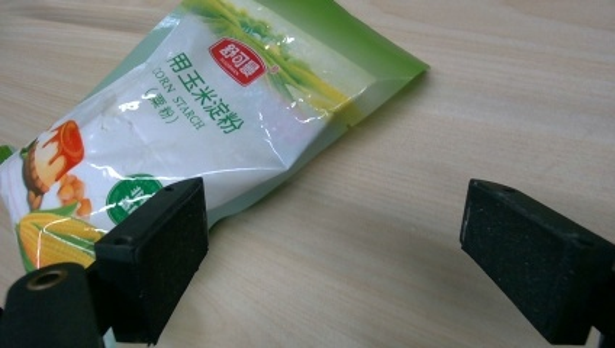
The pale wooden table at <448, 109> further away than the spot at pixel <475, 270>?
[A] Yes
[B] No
[A]
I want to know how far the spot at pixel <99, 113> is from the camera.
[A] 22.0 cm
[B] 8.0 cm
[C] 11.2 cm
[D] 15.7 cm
[D]
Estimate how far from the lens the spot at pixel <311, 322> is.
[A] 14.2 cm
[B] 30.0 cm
[A]
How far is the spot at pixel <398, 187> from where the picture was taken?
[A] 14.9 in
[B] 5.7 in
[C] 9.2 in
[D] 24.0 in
[B]
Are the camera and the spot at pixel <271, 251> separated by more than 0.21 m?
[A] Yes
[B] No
[B]
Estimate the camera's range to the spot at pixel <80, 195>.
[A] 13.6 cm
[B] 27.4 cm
[A]
